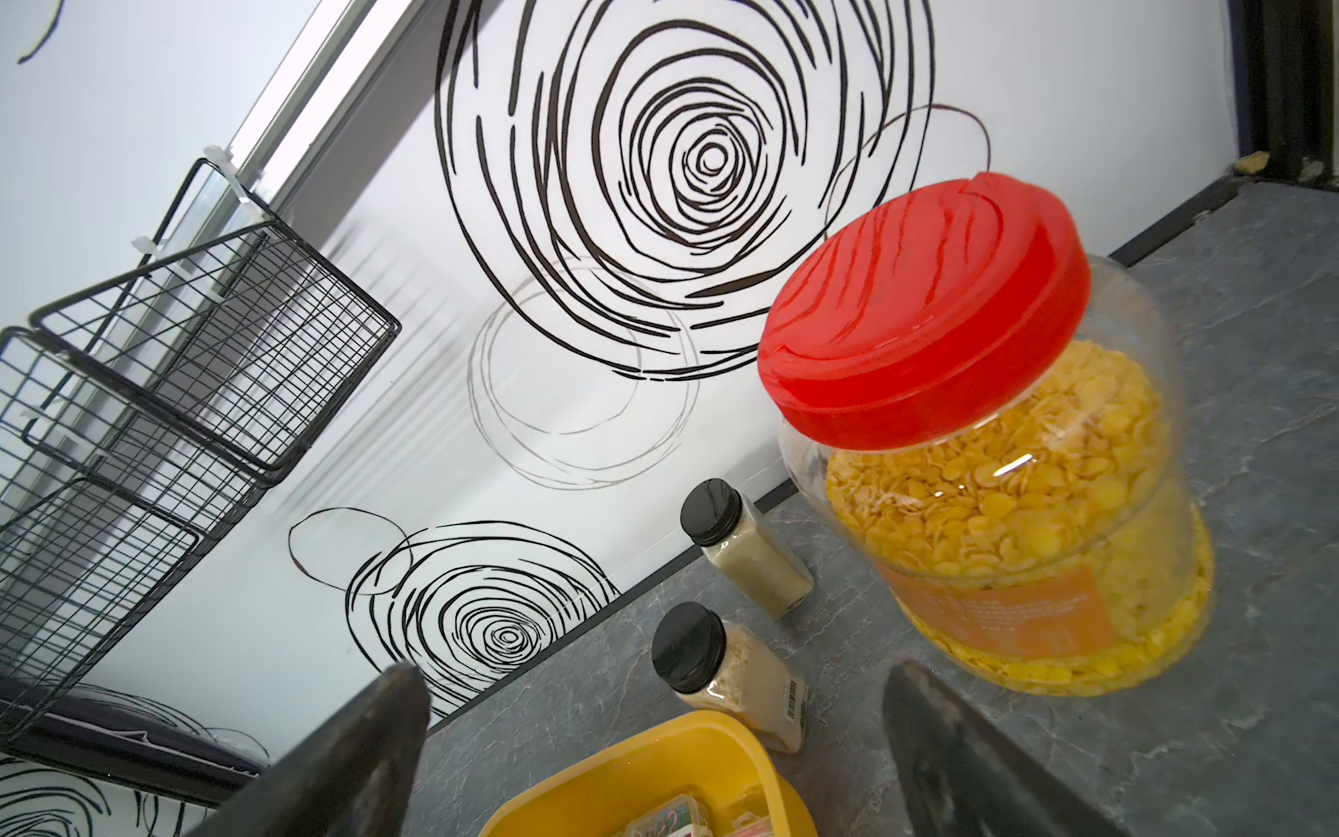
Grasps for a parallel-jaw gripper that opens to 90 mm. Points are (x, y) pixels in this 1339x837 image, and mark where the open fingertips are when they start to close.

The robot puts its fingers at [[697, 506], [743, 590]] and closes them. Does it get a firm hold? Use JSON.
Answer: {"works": true}

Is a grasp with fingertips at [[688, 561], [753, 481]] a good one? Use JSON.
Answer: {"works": true}

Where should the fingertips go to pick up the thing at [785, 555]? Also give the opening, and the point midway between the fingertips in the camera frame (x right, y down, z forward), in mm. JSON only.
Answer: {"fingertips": [[698, 571], [763, 492]], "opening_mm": 67, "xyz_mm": [52, 73, 323]}

